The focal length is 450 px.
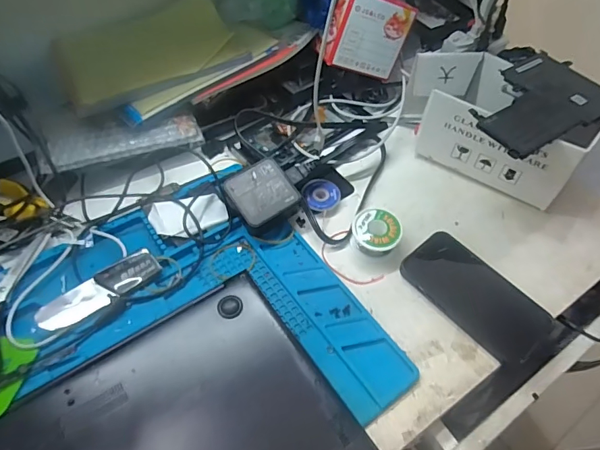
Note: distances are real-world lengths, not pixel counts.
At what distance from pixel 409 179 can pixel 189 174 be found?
270 millimetres

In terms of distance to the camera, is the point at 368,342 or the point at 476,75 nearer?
the point at 368,342

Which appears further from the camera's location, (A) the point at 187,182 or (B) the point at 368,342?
(A) the point at 187,182

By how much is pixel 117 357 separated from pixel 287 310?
15.6cm

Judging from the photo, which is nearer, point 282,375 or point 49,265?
point 282,375

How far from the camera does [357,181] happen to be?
0.554m

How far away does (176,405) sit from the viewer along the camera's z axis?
37.6 cm

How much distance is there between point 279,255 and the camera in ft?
1.600

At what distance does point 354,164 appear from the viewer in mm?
566

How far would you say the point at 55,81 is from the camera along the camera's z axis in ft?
1.727

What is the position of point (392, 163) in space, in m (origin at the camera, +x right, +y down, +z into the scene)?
(0.120, -0.079, 0.580)

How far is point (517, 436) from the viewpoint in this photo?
1035 mm

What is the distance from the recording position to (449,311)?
0.551m

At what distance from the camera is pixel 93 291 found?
0.440 m

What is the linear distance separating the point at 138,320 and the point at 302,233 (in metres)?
0.189

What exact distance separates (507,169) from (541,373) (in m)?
0.226

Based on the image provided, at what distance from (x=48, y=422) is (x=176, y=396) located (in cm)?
9.8

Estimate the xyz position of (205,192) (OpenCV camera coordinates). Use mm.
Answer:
(-106, -37, 517)

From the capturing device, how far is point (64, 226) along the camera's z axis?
19.21 inches

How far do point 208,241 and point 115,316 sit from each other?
115 millimetres

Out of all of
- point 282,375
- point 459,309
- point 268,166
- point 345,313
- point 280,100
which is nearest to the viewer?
point 282,375

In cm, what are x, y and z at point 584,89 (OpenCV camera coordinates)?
(33.4, -15.9, 51.3)

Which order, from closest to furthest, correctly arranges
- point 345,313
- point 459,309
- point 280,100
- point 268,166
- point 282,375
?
1. point 282,375
2. point 345,313
3. point 268,166
4. point 459,309
5. point 280,100
